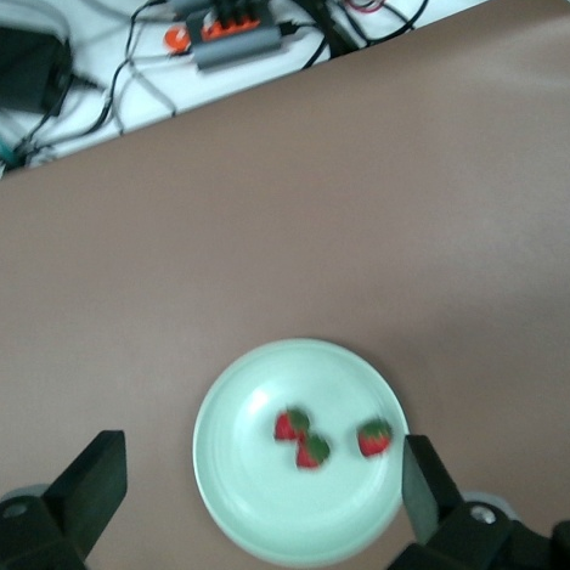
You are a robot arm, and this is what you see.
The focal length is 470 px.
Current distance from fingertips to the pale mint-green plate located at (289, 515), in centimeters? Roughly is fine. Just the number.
32
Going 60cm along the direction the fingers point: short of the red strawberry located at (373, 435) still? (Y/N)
N
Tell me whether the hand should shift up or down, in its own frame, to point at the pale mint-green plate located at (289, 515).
down
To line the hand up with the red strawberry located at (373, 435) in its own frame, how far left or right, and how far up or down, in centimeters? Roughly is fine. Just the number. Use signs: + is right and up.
(+8, -10)
